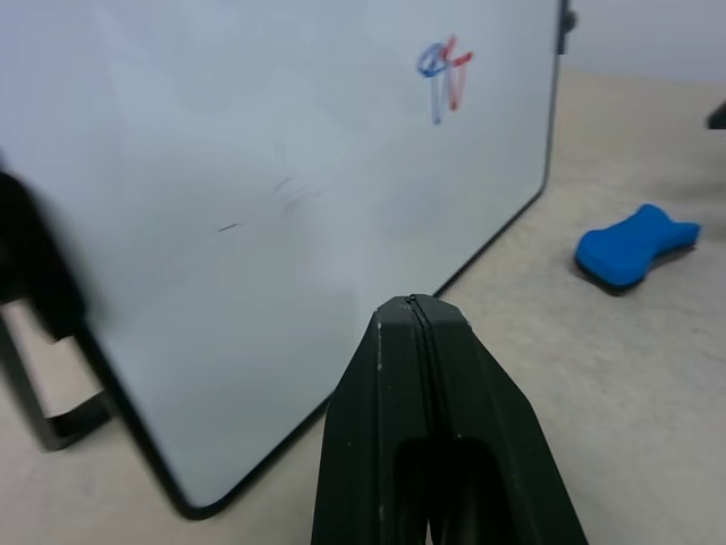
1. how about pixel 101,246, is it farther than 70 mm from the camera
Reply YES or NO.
YES
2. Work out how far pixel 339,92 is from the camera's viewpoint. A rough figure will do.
about 13 cm
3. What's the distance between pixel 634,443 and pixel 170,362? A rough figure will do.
about 16 cm
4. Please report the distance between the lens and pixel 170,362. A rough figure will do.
about 11 cm
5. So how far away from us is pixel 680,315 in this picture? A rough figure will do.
about 21 cm
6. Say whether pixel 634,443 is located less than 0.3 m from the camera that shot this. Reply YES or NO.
YES
